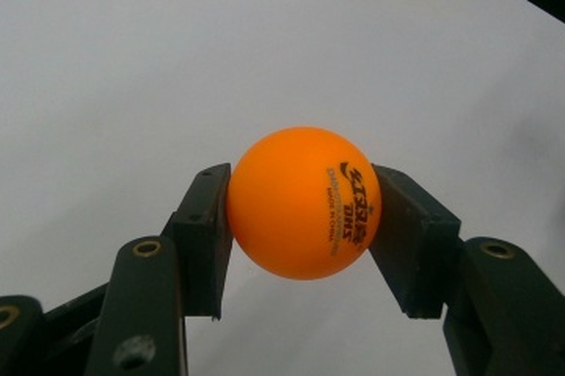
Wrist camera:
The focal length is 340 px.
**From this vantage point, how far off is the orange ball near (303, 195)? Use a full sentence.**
The z-distance from the camera to the orange ball near (303, 195) is 8.2cm.

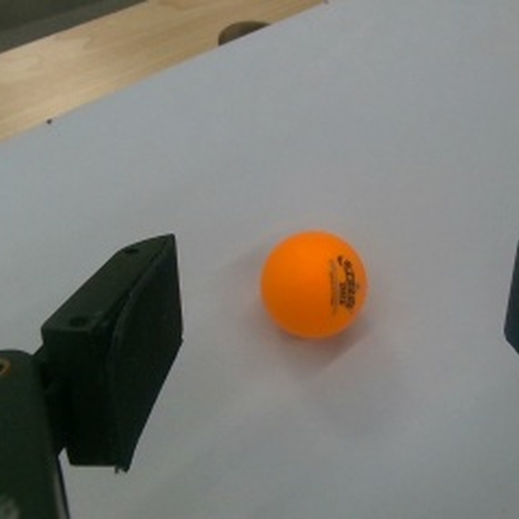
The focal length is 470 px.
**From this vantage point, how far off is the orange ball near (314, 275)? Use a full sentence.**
The z-distance from the camera to the orange ball near (314, 275) is 16.3cm.

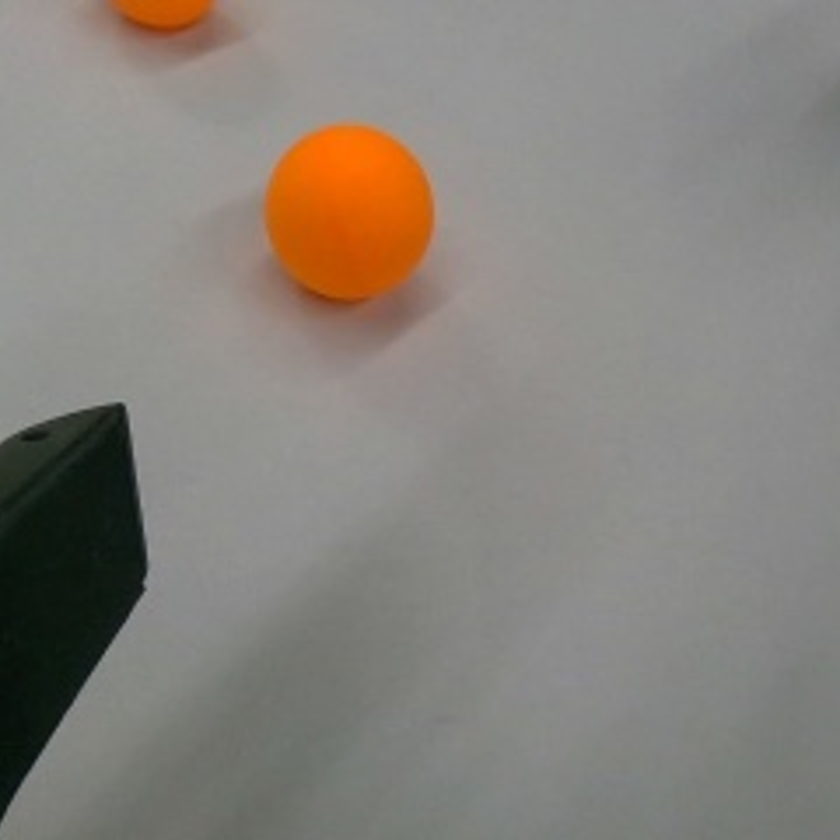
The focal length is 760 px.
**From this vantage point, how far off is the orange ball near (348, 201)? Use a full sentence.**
The z-distance from the camera to the orange ball near (348, 201) is 16.7cm.

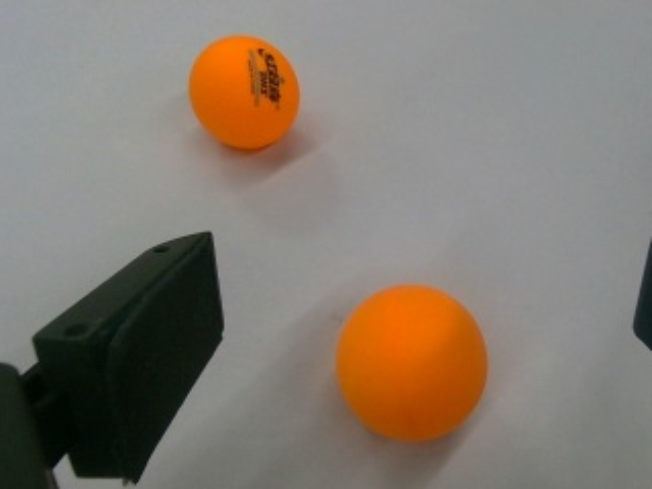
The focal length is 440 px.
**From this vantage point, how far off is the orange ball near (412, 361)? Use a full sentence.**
The z-distance from the camera to the orange ball near (412, 361) is 10.5cm.

